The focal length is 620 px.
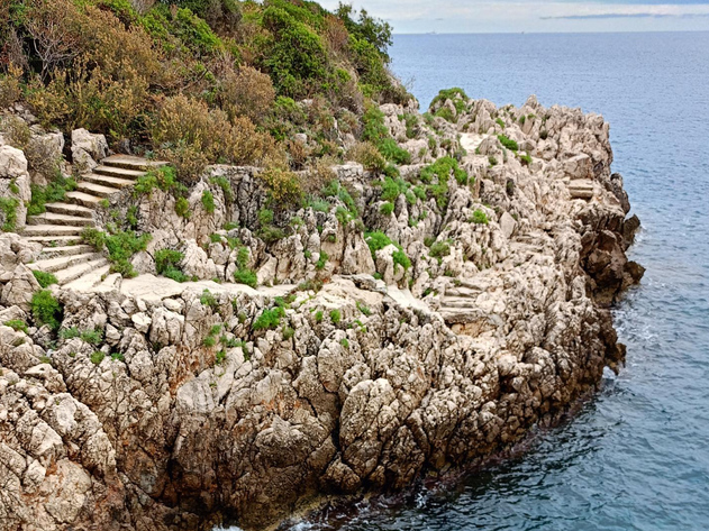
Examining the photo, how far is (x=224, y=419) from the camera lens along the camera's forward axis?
19.7 meters

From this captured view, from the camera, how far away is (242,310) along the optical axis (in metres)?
20.8

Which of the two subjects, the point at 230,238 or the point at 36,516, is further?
the point at 230,238

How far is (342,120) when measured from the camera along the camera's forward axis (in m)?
32.9

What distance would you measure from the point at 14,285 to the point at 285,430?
9.49m

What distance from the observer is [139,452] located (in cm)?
1853

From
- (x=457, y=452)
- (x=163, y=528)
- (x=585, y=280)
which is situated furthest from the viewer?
(x=585, y=280)

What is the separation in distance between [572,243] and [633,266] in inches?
364

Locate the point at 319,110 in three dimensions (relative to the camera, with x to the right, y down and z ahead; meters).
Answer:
(-1.81, -7.99, 31.88)

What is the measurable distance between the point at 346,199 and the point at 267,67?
1215 centimetres

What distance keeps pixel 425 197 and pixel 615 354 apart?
470 inches

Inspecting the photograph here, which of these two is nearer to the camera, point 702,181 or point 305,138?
point 305,138

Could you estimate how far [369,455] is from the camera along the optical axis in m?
21.2

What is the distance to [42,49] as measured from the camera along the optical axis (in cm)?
2796

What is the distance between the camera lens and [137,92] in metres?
26.3

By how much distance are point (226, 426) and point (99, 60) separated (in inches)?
712

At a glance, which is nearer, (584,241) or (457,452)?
(457,452)

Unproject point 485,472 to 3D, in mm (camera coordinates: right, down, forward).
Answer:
(4920, 7758, 23414)

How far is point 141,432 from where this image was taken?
18478mm

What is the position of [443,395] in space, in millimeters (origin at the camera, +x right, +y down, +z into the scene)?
(3256, 4798, 22920)

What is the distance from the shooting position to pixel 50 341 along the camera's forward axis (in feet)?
57.6

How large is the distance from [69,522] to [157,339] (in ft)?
18.2

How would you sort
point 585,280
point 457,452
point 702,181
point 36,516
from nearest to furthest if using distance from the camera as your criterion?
1. point 36,516
2. point 457,452
3. point 585,280
4. point 702,181
